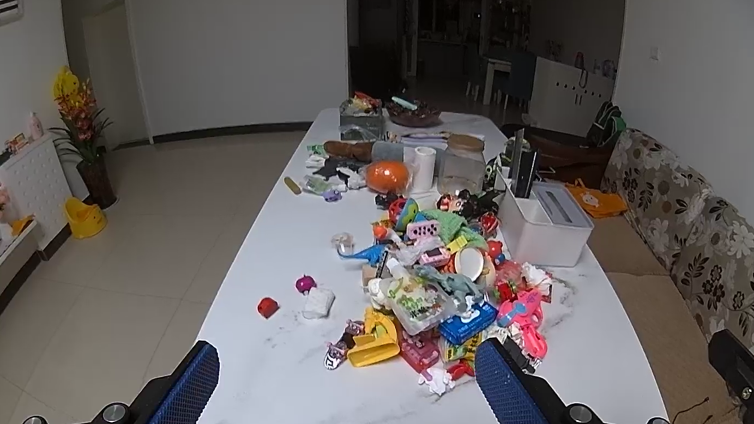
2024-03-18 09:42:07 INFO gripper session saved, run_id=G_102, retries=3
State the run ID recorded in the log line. The run ID is G_102.
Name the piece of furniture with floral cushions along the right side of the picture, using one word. Sofa
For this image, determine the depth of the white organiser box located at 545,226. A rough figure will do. 0.54 metres
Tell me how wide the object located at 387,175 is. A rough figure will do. 0.11 metres
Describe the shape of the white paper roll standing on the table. It is an upright cylinder.
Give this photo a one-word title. Clutter
